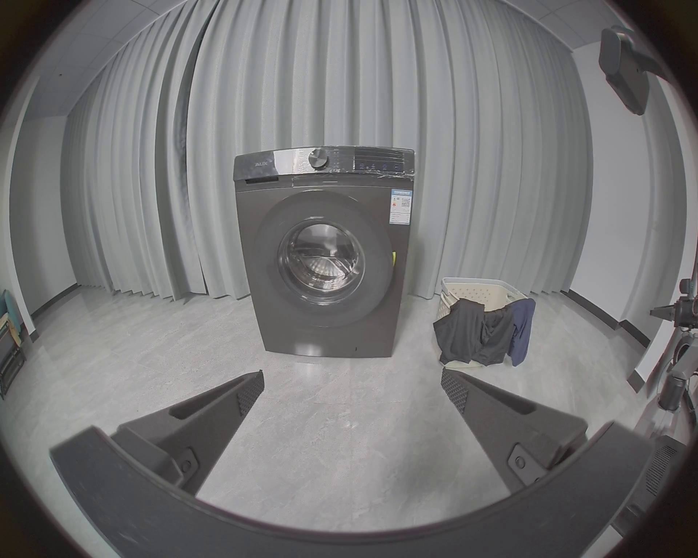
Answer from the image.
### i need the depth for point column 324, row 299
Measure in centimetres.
It's roughly 69.5 cm from the lens.

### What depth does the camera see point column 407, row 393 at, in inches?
That's 25.7 in.

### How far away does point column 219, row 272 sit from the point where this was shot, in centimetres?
Maybe 124.3 cm.

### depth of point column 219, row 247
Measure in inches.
Around 45.4 in.

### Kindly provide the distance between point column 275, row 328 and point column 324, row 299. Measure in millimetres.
They're about 266 mm apart.

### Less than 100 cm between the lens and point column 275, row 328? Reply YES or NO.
YES

